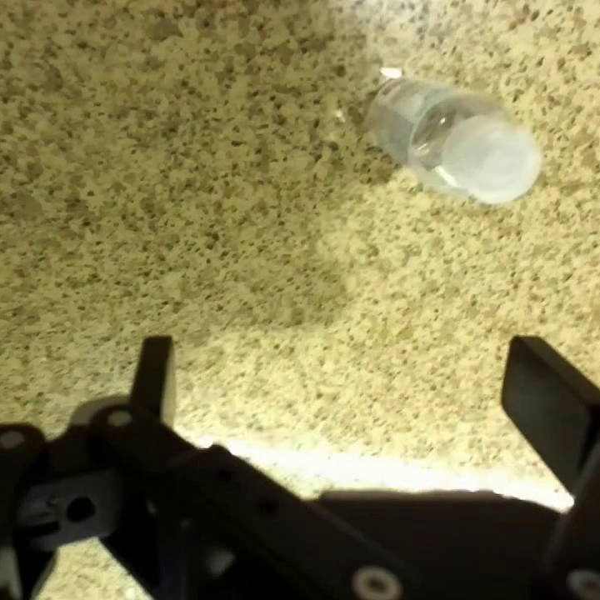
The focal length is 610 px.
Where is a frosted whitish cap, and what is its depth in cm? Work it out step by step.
Pixel: (490, 155)
Opposite edges: (447, 139), (535, 180)
Size in pixels = √((535 − 447)² + (180 − 139)²) = 97 px
Real size ≈ 2.8 cm
Distance from the camera = focal length × real size ÷ size in pixels = 610 × 2.8 ÷ 97 = 17.6 cm
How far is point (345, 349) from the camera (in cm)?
31.9
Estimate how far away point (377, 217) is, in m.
0.289
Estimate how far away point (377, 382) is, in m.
0.328
